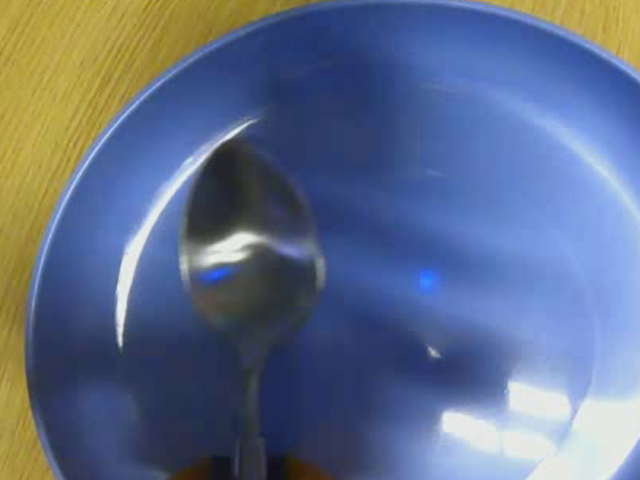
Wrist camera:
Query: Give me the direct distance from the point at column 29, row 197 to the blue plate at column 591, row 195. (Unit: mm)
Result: approx. 185 millimetres
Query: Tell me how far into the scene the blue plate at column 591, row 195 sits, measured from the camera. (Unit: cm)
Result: approx. 14 centimetres
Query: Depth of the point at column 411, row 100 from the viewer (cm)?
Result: approx. 14 centimetres
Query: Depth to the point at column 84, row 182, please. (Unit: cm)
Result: approx. 13 centimetres
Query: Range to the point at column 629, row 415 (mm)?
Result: approx. 128 millimetres
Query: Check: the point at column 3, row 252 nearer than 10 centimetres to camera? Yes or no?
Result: no
